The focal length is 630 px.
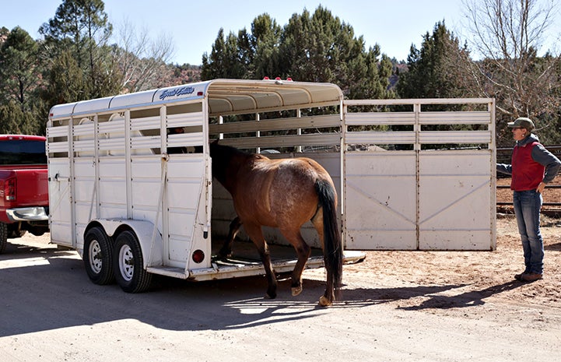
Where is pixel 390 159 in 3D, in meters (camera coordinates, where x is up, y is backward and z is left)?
(0.29, -8.75, -1.54)

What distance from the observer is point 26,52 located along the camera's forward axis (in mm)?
41406

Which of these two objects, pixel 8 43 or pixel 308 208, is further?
pixel 8 43

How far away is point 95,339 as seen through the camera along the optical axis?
6348 mm

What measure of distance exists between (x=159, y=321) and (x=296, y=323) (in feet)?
5.11

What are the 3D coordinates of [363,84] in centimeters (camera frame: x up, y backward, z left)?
(410, -2656, -354)

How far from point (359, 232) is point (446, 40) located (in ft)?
59.6

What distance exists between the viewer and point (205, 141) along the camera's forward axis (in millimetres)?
7684

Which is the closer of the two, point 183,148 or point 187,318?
point 187,318

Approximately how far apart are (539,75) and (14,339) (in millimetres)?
21457

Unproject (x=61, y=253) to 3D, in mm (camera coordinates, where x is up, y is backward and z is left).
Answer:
(-1471, -12711, 4446)

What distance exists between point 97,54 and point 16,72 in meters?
5.68

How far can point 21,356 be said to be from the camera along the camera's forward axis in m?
5.81

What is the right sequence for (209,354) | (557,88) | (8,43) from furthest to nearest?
(8,43), (557,88), (209,354)

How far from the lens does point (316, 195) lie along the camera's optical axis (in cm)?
766

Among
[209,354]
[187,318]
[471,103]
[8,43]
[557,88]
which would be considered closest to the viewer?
[209,354]

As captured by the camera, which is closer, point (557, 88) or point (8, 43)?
point (557, 88)

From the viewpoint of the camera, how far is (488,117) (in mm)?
8648

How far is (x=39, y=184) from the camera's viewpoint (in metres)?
12.2

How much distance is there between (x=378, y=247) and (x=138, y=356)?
13.6 feet

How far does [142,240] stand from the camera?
8.20 m

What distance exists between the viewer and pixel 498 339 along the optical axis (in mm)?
6043

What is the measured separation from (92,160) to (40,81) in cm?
3513
